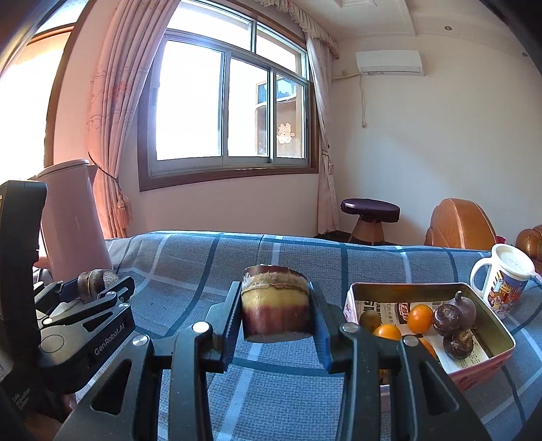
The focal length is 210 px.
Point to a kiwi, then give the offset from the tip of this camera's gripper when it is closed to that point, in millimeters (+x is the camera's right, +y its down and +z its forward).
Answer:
[370,318], offset (109, 60, 75)

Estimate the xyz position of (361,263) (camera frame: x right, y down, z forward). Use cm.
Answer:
(13.2, 4.5, 28.9)

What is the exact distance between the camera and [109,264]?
304 mm

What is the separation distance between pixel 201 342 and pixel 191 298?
23.1 cm

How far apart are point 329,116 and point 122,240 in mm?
2314

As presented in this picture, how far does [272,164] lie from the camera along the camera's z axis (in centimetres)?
175.9

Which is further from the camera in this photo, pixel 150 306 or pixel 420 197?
pixel 420 197

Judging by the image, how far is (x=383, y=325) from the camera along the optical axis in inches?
7.06

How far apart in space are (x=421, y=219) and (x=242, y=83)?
88.39 inches

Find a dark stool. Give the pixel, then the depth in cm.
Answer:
[370, 211], 172.2 cm

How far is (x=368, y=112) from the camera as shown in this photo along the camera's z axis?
1.930 m

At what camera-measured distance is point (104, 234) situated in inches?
29.19

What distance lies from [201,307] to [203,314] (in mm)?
15

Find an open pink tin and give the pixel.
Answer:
(491, 354)

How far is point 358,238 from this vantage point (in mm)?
1921

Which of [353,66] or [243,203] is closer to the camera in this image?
[243,203]

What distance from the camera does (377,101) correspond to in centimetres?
181.9

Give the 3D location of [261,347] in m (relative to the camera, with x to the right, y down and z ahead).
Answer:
(-0.013, 0.122, 0.201)

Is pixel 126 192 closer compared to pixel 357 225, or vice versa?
pixel 126 192

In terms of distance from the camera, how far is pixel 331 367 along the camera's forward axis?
0.204 ft

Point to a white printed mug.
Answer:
(504, 281)
